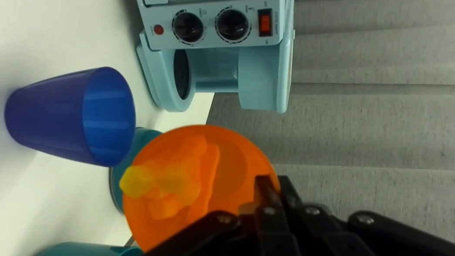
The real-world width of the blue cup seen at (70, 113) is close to 7 cm.
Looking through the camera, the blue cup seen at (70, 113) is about 23 cm away.
